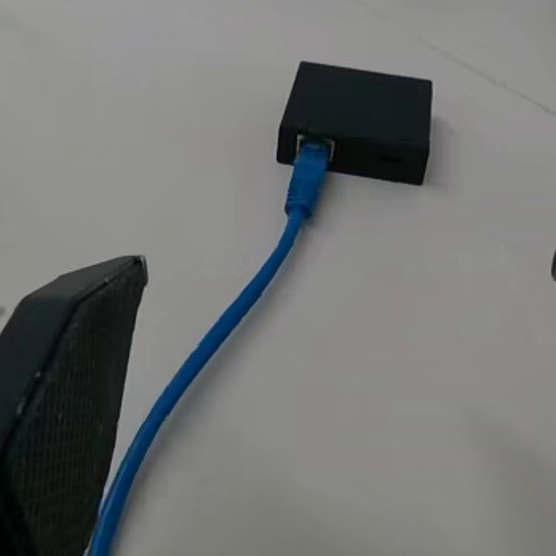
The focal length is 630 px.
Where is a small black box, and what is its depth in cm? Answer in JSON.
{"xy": [371, 114], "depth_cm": 24.3}
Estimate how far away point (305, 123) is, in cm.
23.6
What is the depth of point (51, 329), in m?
0.070
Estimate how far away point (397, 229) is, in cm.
22.6
